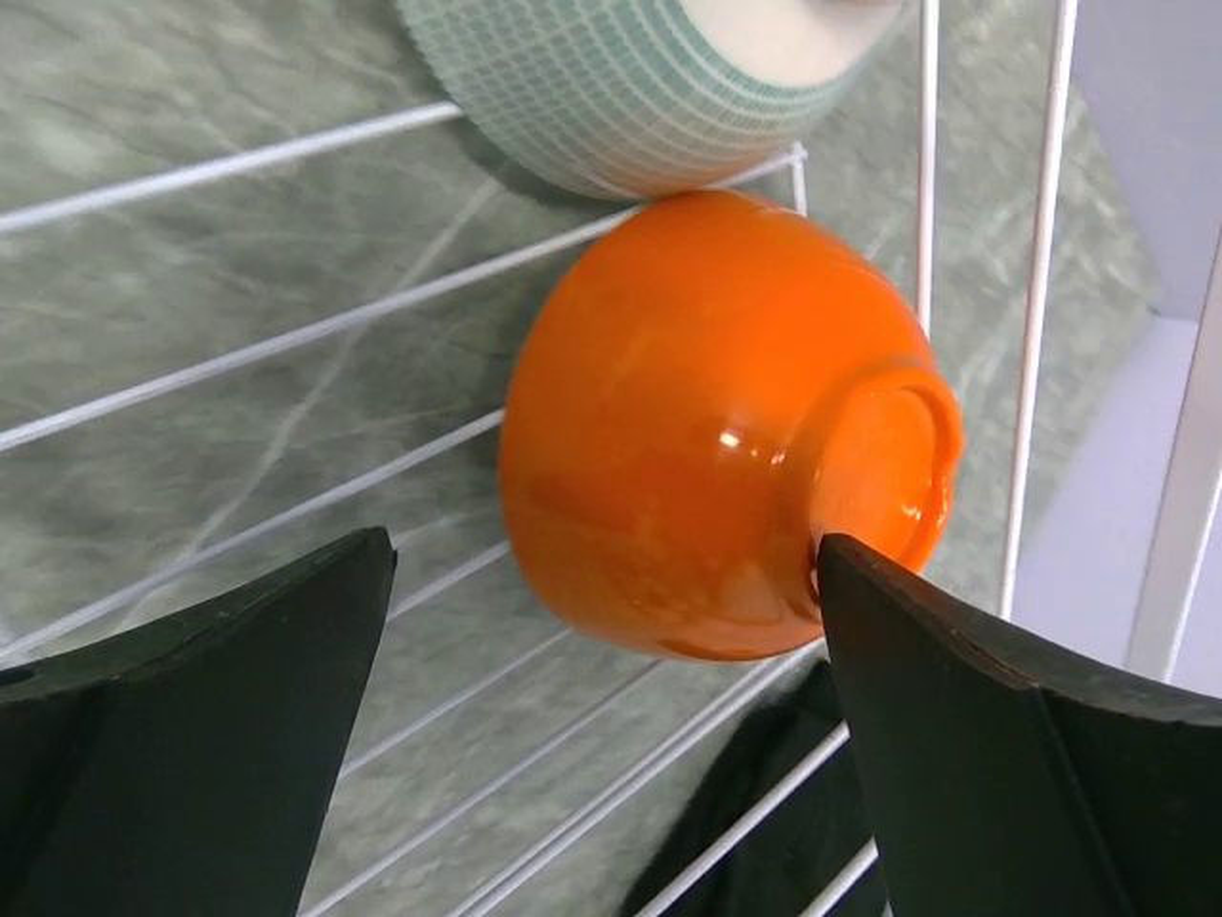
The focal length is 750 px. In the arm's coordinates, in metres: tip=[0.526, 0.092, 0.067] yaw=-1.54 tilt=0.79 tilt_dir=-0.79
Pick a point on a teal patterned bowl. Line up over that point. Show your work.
Teal patterned bowl: pixel (613, 100)
Going straight down, the gripper lands at: (598, 547)
Error right in the image ≈ 0.002 m
Error up in the image ≈ 0.081 m
Image right, in the arm's axes = (cos(yaw), sin(yaw)) = (cos(-1.54), sin(-1.54)) = (0.031, -1.000)
Image up, in the arm's axes = (-sin(yaw), cos(yaw)) = (1.000, 0.031)
Move = error right × image right + error up × image up = 0.002 × (0.031, -1.000) + 0.081 × (1.000, 0.031) = (0.081, 0.001) m
Goal = tip + move = (0.526, 0.092) + (0.081, 0.001) = (0.607, 0.093) m
Length of the move = √(0.081² + 0.001²) = 0.081 m
Lined up before the move (within 0.02 m)? 0.081 ≥ 0.02, so no
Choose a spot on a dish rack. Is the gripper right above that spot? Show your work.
Dish rack: pixel (1186, 516)
Going straight down, the gripper lands at: (598, 547)
Error right in the image ≈ 0.120 m
Error up in the image ≈ -0.004 m
Image right, in the arm's axes = (cos(yaw), sin(yaw)) = (cos(-1.54), sin(-1.54)) = (0.031, -1.000)
Image up, in the arm's axes = (-sin(yaw), cos(yaw)) = (1.000, 0.031)
Move = error right × image right + error up × image up = 0.120 × (0.031, -1.000) + (-0.004) × (1.000, 0.031) = (0.000, -0.120) m
Goal = tip + move = (0.526, 0.092) + (0.000, -0.120) = (0.526, -0.028) m
Length of the move = √(0.000² + (-0.120)²) = 0.120 m
Lined up (within 0.02 m)? 0.120 ≥ 0.02, so no
